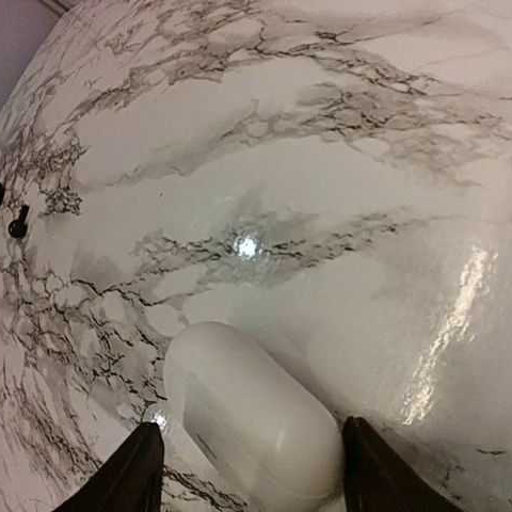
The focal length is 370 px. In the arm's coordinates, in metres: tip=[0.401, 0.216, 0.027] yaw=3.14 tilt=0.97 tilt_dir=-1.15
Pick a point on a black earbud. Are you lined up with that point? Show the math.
Black earbud: at (18, 226)
Going straight down, the gripper lands at: (282, 434)
Error right in the image: about -0.229 m
Error up in the image: about 0.137 m
Image right, in the arm's axes = (cos(yaw), sin(yaw)) = (cos(3.14), sin(3.14)) = (-1.000, 0.002)
Image up, in the arm's axes = (-sin(yaw), cos(yaw)) = (-0.002, -1.000)
Move = error right * image right + error up * image up = -0.229 * (-1.000, 0.002) + 0.137 * (-0.002, -1.000) = (0.229, -0.137) m
New position = tip + move = (0.401, 0.216) + (0.229, -0.137) = (0.630, 0.079) m
Length of the move = sqrt(0.229^2 + (-0.137)^2) = 0.267 m
Lined up (within 0.02 m)? 0.267 >= 0.02, so no
